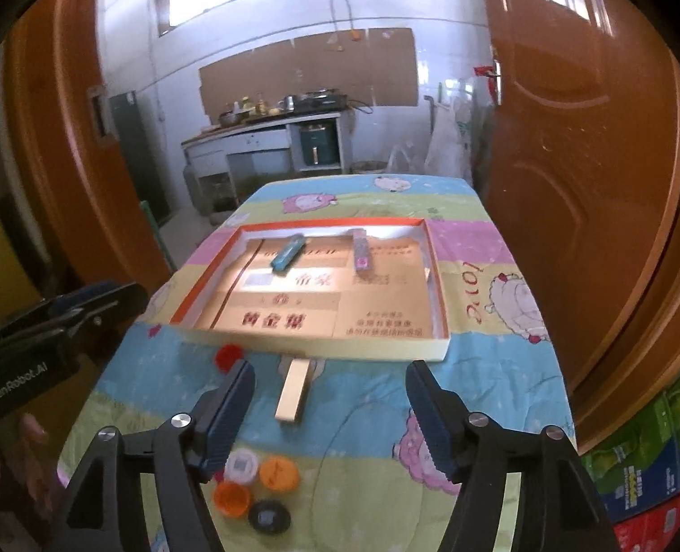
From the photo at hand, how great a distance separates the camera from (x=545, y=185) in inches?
22.20

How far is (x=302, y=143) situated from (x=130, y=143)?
1770 mm

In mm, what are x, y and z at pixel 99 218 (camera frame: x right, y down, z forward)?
(-324, -84, 264)

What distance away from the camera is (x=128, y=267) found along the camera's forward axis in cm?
32.3

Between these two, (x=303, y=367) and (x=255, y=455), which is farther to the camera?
(x=303, y=367)

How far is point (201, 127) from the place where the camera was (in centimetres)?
206.2

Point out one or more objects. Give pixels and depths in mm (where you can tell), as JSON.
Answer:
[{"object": "teal lighter", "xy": [287, 252], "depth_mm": 390}, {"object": "slim cream rectangular box", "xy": [294, 395], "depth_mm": 214}, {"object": "red round cap", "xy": [228, 355]}, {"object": "floral clear-capped spray bottle", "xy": [361, 250]}, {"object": "shallow orange-rimmed cardboard tray", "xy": [437, 280], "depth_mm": 297}]

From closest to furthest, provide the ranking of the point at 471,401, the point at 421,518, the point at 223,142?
1. the point at 421,518
2. the point at 471,401
3. the point at 223,142

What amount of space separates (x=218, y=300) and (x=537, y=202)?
810mm

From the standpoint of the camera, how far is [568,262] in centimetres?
48.8

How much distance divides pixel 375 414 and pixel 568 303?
58.3cm

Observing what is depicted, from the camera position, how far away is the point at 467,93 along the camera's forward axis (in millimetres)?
1585

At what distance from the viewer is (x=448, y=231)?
425 mm

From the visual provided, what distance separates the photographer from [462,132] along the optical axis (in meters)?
1.216

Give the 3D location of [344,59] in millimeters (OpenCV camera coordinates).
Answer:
(49, -1625, 1604)

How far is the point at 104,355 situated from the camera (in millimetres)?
274

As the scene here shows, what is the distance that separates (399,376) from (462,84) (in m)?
2.199

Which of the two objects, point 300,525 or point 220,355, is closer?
point 300,525
